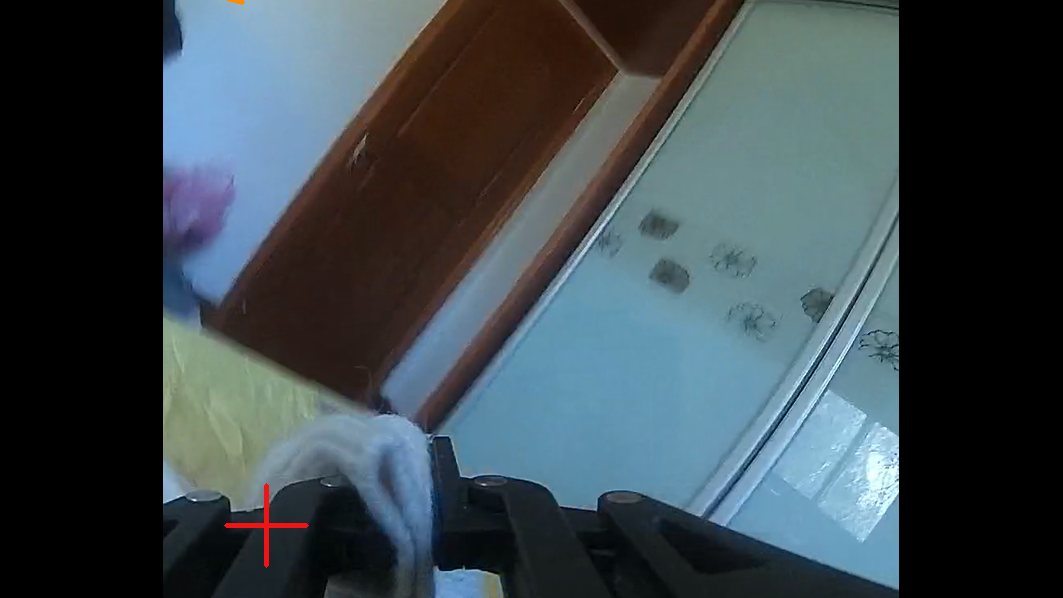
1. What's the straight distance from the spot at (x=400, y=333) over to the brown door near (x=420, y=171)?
0.76 metres.
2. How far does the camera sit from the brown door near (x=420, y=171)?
2.51 metres.
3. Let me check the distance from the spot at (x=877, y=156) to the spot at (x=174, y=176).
2.09 metres.
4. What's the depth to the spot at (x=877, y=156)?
1.21 metres.
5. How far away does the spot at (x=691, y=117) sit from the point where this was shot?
1.65 metres.
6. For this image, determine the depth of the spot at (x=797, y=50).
1.49 metres.
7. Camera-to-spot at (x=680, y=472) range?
1.20 metres.
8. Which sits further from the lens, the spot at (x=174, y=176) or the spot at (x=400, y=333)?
The spot at (x=400, y=333).
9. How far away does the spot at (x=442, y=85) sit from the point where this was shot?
2.42 metres.
